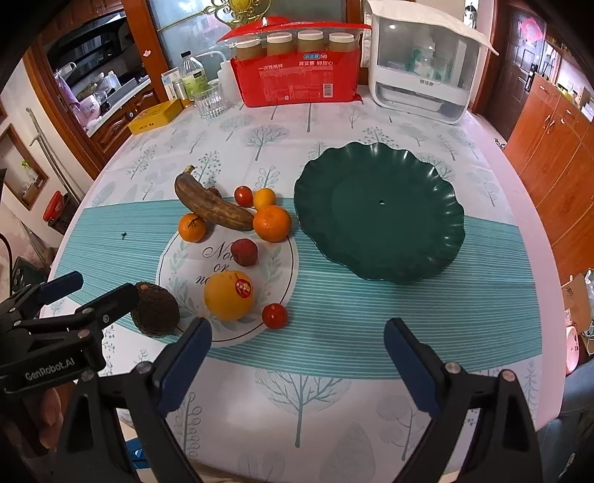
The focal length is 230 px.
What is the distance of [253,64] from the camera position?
14.06 inches

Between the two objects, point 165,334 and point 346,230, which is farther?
point 346,230

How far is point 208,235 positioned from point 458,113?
24.38 inches

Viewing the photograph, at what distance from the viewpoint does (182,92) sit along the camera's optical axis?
51.7cm

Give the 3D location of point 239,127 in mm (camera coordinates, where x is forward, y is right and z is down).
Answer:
(438, -131, -286)

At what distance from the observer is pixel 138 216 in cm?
34.3

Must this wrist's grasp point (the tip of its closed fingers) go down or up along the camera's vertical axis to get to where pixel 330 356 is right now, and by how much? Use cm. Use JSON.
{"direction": "down", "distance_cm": 6.9}

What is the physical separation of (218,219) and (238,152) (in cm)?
18.8

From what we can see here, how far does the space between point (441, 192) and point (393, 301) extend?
0.187m

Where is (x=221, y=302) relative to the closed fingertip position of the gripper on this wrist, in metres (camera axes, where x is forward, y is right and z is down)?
(0.082, -0.076, 0.010)

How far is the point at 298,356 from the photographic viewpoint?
0.729ft

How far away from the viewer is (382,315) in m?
0.233

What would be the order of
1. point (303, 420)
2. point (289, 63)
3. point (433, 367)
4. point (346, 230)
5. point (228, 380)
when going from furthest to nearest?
point (289, 63) → point (346, 230) → point (228, 380) → point (303, 420) → point (433, 367)

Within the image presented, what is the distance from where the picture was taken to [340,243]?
0.866ft

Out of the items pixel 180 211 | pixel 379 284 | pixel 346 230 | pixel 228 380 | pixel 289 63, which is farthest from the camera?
pixel 289 63

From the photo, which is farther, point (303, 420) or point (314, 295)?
point (314, 295)

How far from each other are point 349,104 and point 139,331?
2.044 feet

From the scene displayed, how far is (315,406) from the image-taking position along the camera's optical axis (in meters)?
0.195

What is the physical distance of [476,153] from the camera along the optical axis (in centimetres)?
35.5

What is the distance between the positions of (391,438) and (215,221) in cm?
33.4

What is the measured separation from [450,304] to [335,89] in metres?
0.503

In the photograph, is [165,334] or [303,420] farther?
[165,334]

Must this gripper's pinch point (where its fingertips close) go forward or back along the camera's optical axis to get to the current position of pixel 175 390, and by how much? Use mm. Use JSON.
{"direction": "back", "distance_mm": 60}

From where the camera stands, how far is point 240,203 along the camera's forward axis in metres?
0.309

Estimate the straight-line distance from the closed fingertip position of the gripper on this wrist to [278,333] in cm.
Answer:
11.8

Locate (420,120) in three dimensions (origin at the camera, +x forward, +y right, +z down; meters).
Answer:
(0.414, 0.292, -0.321)

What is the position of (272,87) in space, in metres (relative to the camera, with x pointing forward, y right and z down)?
(0.423, -0.059, -0.393)
